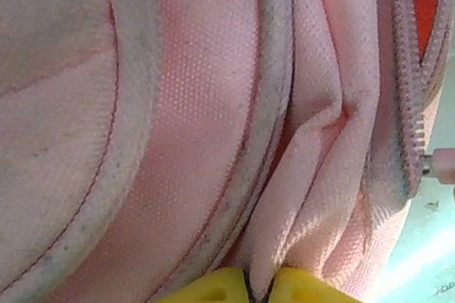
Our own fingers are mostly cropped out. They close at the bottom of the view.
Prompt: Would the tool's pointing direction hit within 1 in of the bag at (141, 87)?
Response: No

